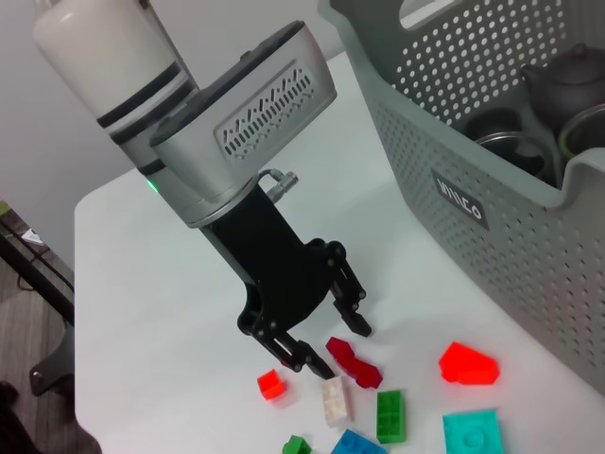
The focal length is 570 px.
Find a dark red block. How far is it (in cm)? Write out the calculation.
Position in the image: (354, 361)
Edges: (327, 341), (378, 386)
Span in the image = √((378 - 327)² + (386 - 341)²) = 68 px
True span ≈ 5.1 cm
Depth = focal length × true span / span in the image = 570 × 5.1 / 68 = 42.8 cm
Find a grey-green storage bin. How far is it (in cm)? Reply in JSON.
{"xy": [492, 218], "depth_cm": 31.7}
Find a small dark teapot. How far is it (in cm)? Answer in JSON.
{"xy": [567, 77], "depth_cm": 48.7}
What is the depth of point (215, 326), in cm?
49.9
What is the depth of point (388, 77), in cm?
49.0
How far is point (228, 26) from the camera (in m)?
0.74
